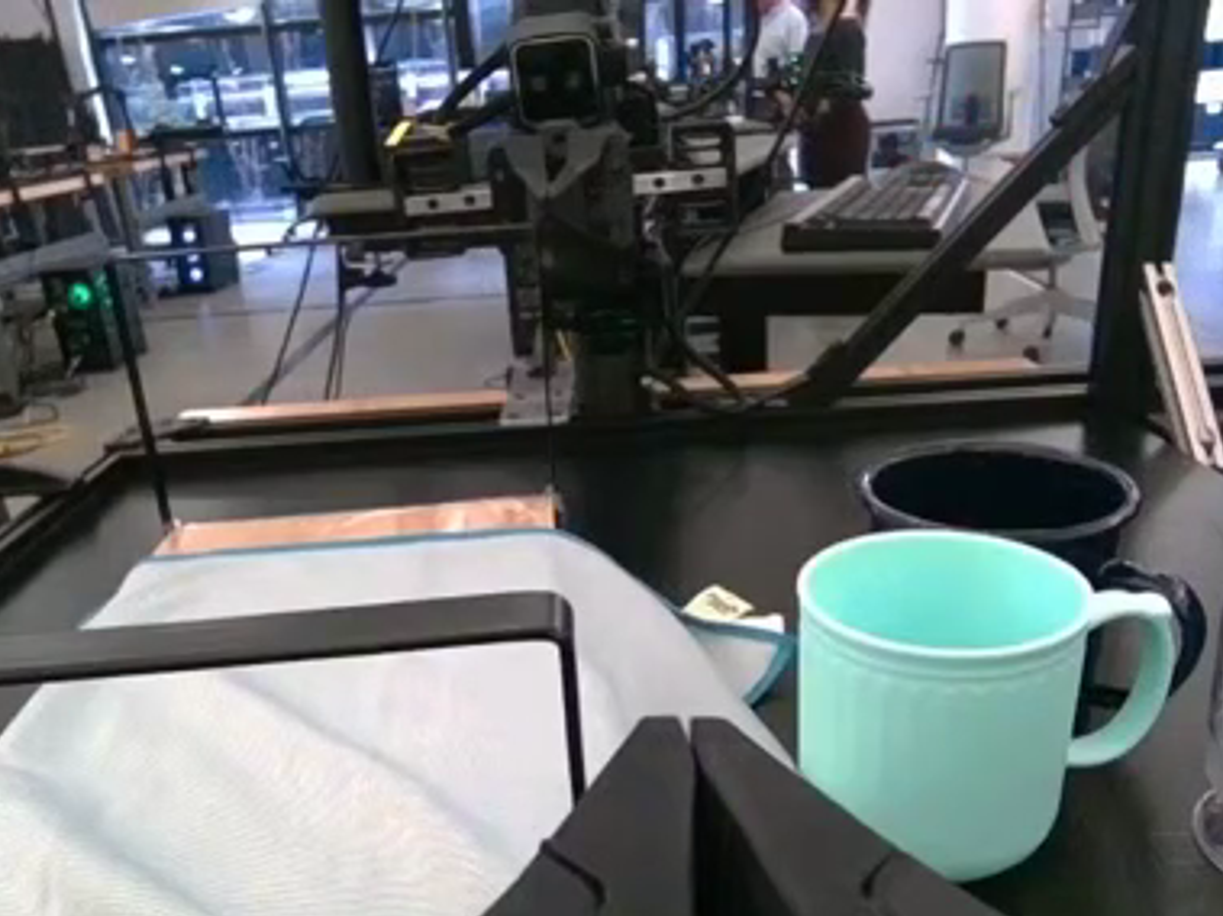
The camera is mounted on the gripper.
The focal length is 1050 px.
how wide would u say the turquoise cup is
Round it.
12 centimetres.
Depth of the turquoise cup from the viewer? Round it.
35 centimetres.
